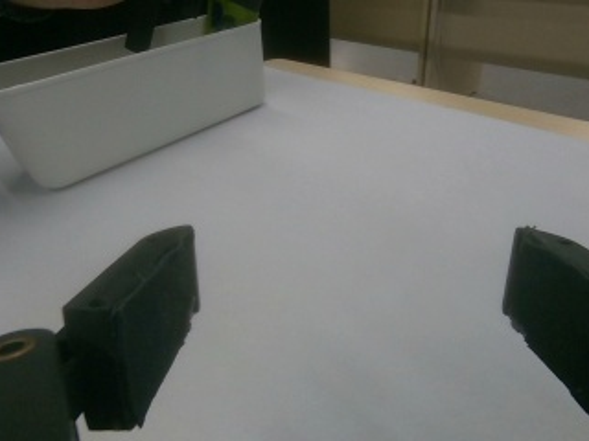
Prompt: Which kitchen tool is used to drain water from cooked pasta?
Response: A colander

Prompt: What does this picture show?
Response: It shows a robot gripper's two dark fingers over a mostly bare white surface, with a white container at the upper left.

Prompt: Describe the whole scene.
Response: Two dark gripper fingers reach in from the lower left and right edges over a pale, white-covered surface. A white rectangular container stands at the upper left, with some dark and green items visible at its top. A light wood-coloured edge borders the surface at the back, with beige panels beyond it.

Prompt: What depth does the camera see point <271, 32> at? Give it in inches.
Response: 52.8

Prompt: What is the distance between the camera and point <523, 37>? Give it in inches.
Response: 57.8

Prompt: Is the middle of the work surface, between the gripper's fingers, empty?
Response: Yes, nothing is lying there.

